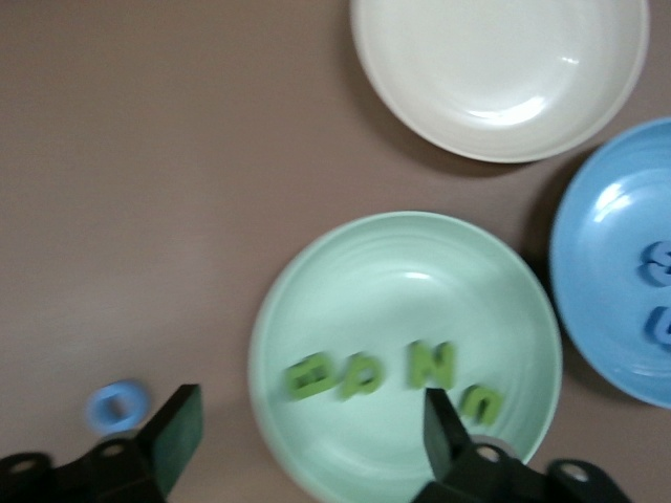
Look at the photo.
Which way should I jog the tool to line it up with the pale green plate @ [392, 280], left or right?
Right, I think.
What is the distance that the fingertips are from the blue plate @ [611, 233]?
25.9 centimetres in a straight line.
what's the side-to-side gap from the fingers to the green letter @ [427, 364]
For the green letter @ [427, 364]: 7.0 centimetres to the right.
How far to go forward till I'm level with the pale green plate @ [392, 280]?
Still 12.0 centimetres.
From the camera's perspective on the wrist, up or down to point at the pale green plate @ [392, 280]?
Head up to aim at the pale green plate @ [392, 280].
